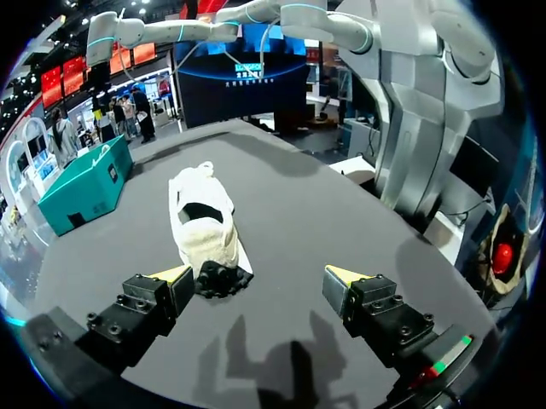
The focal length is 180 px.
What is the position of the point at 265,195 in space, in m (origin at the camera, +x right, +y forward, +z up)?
(-0.001, 0.389, 0.016)

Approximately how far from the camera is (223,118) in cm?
224.9

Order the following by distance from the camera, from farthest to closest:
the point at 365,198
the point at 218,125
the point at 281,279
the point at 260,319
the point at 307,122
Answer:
the point at 307,122 → the point at 218,125 → the point at 365,198 → the point at 281,279 → the point at 260,319

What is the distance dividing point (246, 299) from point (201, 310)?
2.51 inches

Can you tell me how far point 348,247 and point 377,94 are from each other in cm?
57.5

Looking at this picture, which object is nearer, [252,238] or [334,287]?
[334,287]

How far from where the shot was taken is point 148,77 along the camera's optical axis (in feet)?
13.051

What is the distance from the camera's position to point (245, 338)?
0.563 feet

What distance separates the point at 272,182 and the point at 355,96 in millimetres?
1192

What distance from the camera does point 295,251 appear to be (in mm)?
274

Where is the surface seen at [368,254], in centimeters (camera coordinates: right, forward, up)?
(16.9, 25.4, -8.4)

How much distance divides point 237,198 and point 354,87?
1.281 meters

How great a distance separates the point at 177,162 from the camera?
0.565 m

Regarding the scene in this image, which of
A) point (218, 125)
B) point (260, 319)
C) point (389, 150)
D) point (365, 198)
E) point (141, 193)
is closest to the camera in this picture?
point (260, 319)

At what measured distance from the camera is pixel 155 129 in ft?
14.908

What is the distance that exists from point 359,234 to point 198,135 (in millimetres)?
821

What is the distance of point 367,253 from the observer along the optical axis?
0.839ft

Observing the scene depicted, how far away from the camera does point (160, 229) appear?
31.9cm

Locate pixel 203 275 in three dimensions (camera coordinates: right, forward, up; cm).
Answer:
(-6.6, 17.1, -7.7)

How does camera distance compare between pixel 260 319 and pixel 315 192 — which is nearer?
pixel 260 319

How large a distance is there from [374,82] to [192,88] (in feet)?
6.968

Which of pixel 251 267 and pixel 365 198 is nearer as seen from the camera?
pixel 251 267

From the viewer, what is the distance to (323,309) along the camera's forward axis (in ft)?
0.641
